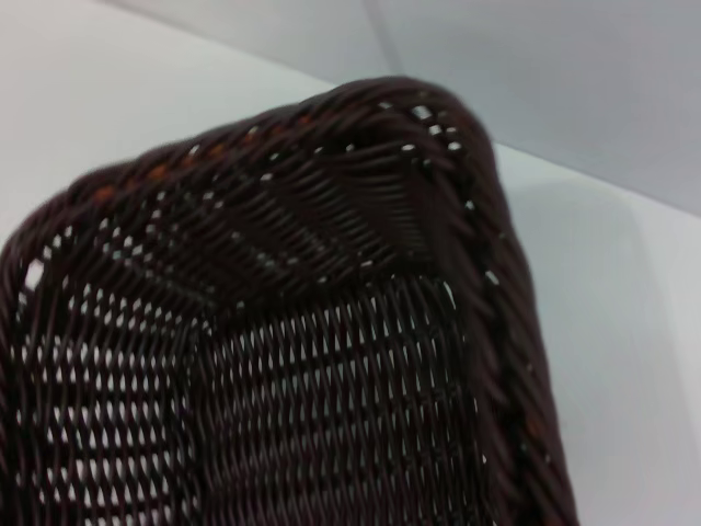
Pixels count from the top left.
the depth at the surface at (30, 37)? 20.4 inches
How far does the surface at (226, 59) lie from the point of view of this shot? 17.9 inches
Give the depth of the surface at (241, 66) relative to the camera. 17.7 inches
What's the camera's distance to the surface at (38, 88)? 19.6 inches
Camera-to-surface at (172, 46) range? 18.6 inches
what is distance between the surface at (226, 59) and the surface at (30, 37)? 7.1 inches
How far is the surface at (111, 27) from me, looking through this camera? 19.5 inches
